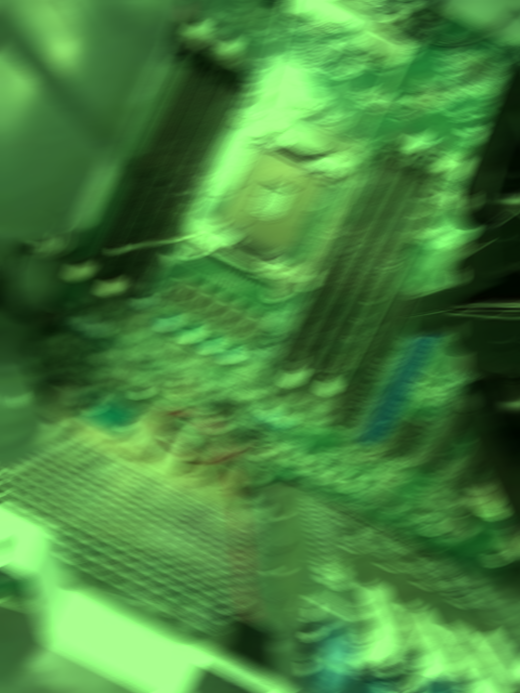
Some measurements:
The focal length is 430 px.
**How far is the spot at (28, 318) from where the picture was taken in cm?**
The depth is 22.9 centimeters.

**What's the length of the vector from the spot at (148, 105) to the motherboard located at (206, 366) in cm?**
About 15.9 centimeters, straight-line.

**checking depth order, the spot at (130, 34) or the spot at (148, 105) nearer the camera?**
Closer: the spot at (130, 34)

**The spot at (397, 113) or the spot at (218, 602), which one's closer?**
The spot at (218, 602) is nearer the lens.

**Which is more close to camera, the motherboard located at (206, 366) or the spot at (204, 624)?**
The spot at (204, 624) is in front.

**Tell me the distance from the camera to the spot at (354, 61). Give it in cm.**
Somewhere near 24.9 centimeters.

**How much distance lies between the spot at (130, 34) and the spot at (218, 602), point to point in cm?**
They're about 25.8 centimeters apart.

